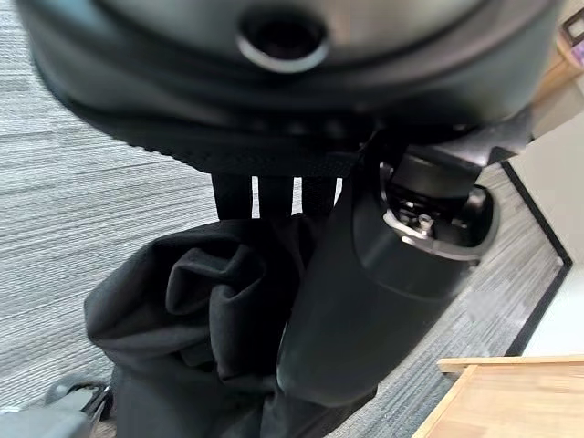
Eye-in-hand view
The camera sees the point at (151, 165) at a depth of 65.8 centimeters.
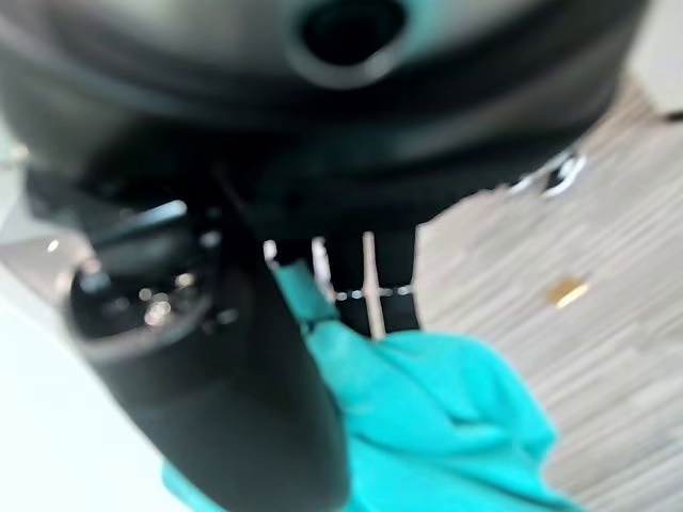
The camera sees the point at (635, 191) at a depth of 107.5 centimeters.
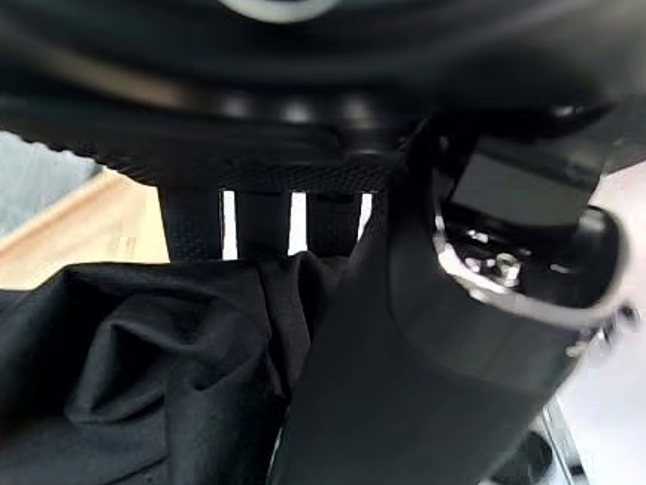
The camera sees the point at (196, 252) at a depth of 11.2 centimeters.
